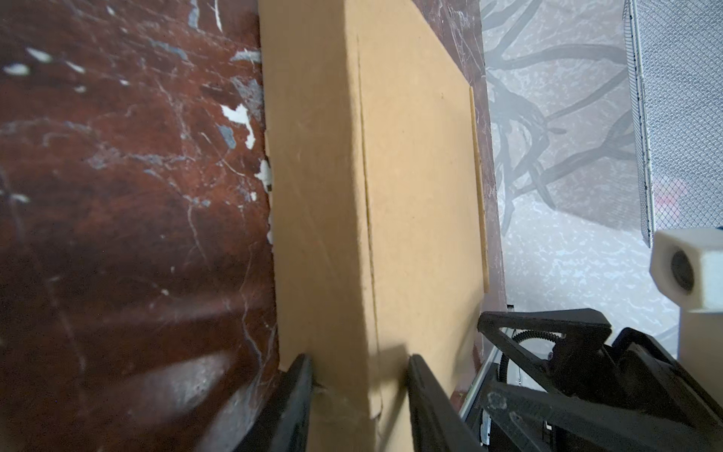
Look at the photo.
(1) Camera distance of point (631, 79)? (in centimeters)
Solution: 36.4 centimeters.
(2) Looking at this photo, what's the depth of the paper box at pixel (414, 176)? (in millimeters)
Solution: 114 millimeters.
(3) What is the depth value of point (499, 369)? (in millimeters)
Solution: 361 millimeters.
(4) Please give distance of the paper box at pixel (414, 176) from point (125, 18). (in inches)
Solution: 4.4 inches.
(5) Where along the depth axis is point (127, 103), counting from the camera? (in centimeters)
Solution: 7.7 centimeters.
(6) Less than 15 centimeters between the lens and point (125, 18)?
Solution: Yes.
